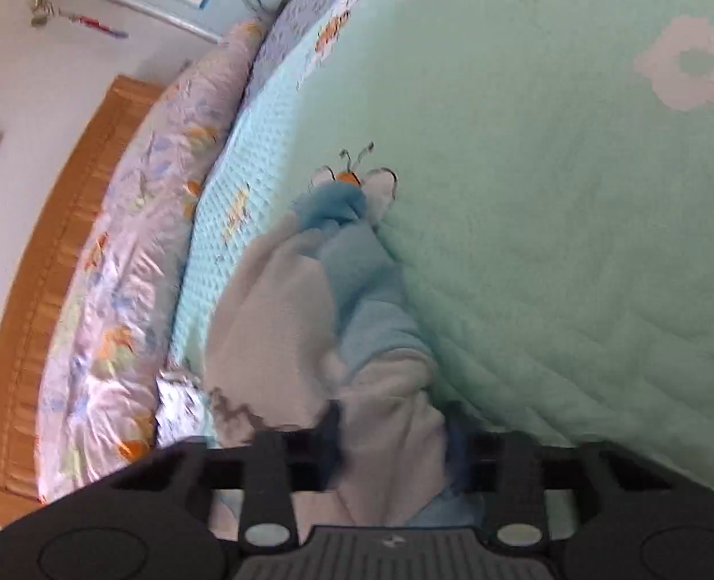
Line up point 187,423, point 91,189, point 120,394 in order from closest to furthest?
point 187,423
point 120,394
point 91,189

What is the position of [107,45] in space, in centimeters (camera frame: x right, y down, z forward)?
(-134.0, -128.5, 170.1)

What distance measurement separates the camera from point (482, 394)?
5.87 inches

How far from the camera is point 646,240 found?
113mm

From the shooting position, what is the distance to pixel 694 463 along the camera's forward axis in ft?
0.264

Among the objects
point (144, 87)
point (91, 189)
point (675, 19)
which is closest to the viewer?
point (675, 19)

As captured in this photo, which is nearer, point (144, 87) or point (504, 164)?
point (504, 164)

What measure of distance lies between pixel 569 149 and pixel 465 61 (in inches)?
5.23

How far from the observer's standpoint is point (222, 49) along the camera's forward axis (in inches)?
49.04

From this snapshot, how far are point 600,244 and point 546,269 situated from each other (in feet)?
0.075

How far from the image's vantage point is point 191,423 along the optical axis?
1.668ft

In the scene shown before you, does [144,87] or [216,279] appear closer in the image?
[216,279]

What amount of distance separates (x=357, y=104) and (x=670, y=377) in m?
0.352

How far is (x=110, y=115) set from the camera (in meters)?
1.474

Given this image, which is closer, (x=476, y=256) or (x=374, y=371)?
(x=374, y=371)

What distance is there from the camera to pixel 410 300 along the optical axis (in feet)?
0.635

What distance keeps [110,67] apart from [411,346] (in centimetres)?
229.4

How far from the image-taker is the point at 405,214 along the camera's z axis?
0.240 m

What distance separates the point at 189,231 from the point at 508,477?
0.947 metres

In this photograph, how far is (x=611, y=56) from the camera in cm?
14.3

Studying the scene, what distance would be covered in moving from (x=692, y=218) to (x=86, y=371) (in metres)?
0.919

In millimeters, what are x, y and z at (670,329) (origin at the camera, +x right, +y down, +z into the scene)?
(88, 10, 98)

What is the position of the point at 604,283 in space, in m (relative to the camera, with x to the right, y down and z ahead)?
(0.078, -0.003, 0.121)
